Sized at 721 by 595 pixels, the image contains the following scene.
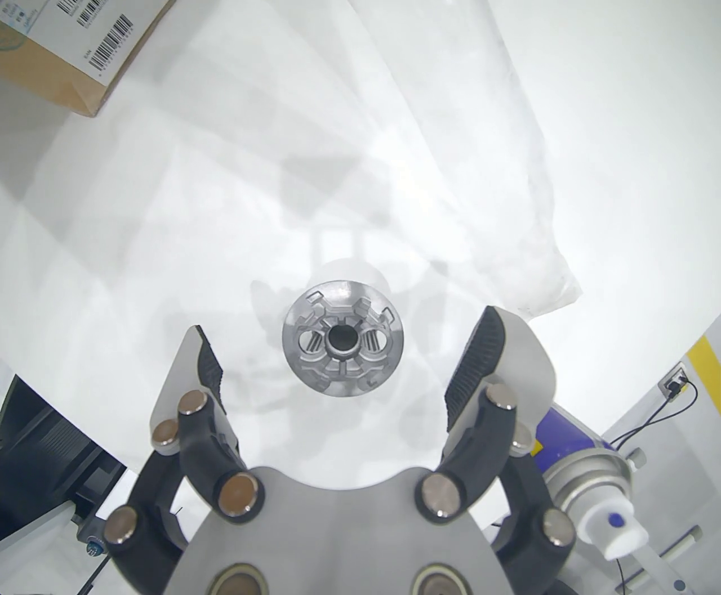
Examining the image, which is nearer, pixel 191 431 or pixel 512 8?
pixel 191 431

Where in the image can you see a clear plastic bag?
(507, 196)

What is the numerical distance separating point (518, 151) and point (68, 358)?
0.35 meters

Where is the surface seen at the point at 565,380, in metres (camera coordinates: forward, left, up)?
(0.192, -0.151, -0.061)

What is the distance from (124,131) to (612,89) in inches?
12.41

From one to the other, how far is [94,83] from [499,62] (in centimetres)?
24.2

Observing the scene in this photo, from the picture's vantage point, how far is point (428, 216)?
17.2 centimetres

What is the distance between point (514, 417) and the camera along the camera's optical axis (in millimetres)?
73

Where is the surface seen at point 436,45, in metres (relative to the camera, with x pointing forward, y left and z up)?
(0.153, -0.048, 0.148)

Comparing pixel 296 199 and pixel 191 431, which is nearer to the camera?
pixel 191 431

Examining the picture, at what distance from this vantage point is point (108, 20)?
4.80 inches

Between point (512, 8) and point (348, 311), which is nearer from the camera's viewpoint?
point (348, 311)

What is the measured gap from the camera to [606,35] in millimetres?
148

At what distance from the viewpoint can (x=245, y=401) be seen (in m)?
0.20

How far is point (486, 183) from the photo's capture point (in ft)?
0.55

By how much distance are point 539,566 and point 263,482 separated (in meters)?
0.06

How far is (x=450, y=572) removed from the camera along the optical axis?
4.7 centimetres

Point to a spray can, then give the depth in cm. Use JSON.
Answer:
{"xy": [583, 468], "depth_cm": 10.1}

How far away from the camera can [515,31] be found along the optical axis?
15.0cm

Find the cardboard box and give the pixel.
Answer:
(55, 57)
